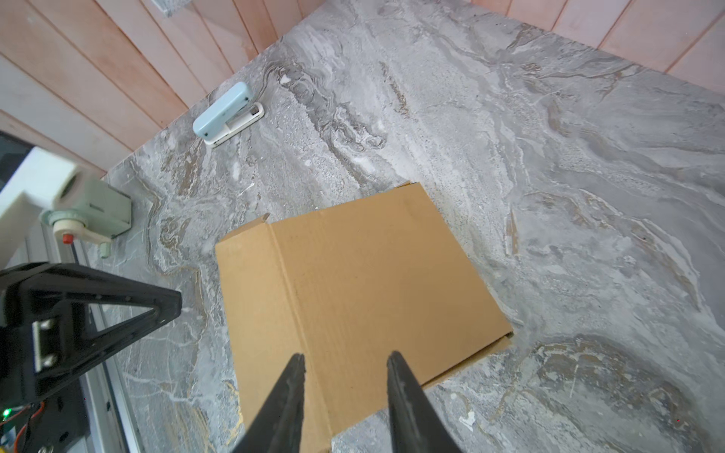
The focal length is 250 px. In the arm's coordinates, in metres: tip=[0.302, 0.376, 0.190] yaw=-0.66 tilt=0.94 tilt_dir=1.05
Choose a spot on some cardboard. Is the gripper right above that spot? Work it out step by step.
Cardboard: pixel (348, 282)
Where the gripper would land: (373, 364)
Error right in the image ≈ -0.018 m
Error up in the image ≈ 0.052 m
Image right, in the arm's axes = (cos(yaw), sin(yaw)) = (cos(-0.66), sin(-0.66)) = (0.790, -0.613)
Image up, in the arm's axes = (-sin(yaw), cos(yaw)) = (0.613, 0.790)
Move = error right * image right + error up * image up = -0.018 * (0.790, -0.613) + 0.052 * (0.613, 0.790) = (0.018, 0.052) m
Target = tip + move = (0.302, 0.376) + (0.018, 0.052) = (0.320, 0.428) m
Length of the move = sqrt(0.018^2 + 0.052^2) = 0.055 m
Lined up (within 0.02 m)? 0.055 >= 0.02, so no
